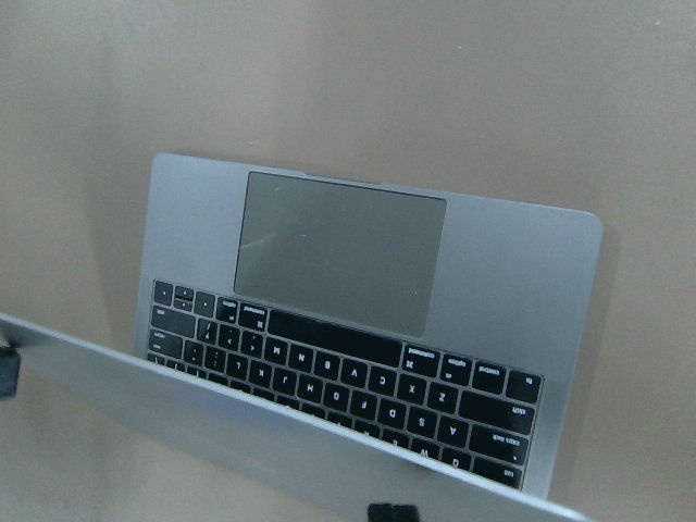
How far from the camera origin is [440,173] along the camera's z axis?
0.304 meters

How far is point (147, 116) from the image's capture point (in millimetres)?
382

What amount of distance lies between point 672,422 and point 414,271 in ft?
0.521

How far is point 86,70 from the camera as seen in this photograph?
401 millimetres

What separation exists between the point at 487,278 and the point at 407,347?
0.210ft

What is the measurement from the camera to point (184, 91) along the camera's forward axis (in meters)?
0.369

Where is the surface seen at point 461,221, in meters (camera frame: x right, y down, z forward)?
(0.065, -0.022, 0.293)

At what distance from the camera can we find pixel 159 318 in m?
0.376

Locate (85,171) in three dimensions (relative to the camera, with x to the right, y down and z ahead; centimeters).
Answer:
(-21.3, -7.1, 40.6)

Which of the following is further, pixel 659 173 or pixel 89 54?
pixel 89 54

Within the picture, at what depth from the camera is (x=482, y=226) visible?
0.948 ft

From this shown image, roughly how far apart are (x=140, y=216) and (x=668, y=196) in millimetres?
351

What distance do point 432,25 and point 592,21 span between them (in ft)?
0.288

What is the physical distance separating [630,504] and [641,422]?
0.153 ft

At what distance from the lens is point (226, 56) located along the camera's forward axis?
35.5cm

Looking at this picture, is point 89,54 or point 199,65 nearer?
point 199,65

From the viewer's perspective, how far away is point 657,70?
261 mm

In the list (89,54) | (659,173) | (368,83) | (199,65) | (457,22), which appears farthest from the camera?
(89,54)

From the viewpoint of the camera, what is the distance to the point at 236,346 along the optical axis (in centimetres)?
35.2

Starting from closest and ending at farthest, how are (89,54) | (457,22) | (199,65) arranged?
(457,22)
(199,65)
(89,54)

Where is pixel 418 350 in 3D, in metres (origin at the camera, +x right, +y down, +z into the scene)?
(0.042, 0.055, 0.305)

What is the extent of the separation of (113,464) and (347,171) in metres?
0.308

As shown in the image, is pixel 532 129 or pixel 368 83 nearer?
pixel 532 129
